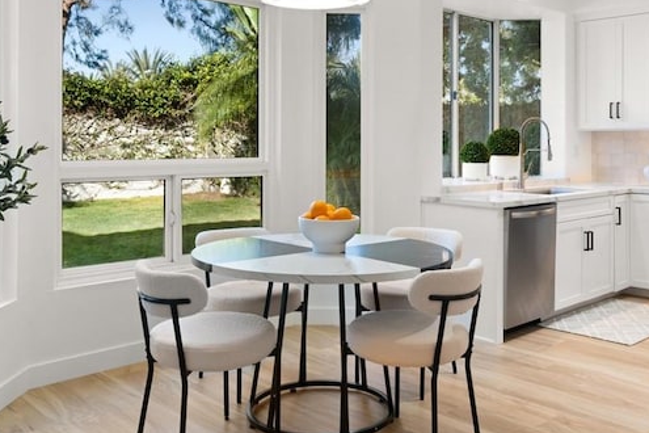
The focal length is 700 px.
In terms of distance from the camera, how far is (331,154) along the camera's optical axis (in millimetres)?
4869

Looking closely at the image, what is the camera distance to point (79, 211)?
4.03 metres

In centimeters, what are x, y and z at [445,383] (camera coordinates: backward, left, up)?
(-368, -64, -89)

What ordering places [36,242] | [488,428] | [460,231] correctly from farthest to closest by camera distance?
[460,231] > [36,242] > [488,428]

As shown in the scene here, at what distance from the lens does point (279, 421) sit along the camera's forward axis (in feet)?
9.95

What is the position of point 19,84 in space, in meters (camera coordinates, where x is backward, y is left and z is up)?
(-3.58, 1.53, 0.66)

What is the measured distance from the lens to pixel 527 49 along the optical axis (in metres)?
6.32

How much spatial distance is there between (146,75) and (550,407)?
2956 mm

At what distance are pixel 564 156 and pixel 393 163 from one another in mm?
2146

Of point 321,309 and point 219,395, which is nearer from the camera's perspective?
point 219,395

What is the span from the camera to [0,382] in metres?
3.44

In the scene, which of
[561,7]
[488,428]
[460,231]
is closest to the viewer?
[488,428]

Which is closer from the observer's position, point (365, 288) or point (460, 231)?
point (365, 288)

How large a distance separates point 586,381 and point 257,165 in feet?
8.12

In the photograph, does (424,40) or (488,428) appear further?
(424,40)

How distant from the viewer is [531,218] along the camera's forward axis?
4.58 metres

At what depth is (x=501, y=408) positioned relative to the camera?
10.9 feet

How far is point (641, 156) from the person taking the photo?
6092 millimetres

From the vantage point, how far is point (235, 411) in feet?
11.0

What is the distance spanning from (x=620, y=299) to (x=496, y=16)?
2.67 m

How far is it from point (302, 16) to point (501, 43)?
7.77ft

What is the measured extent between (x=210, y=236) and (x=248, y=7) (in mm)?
1834

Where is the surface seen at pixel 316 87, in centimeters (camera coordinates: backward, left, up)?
(-481, 5, 89)
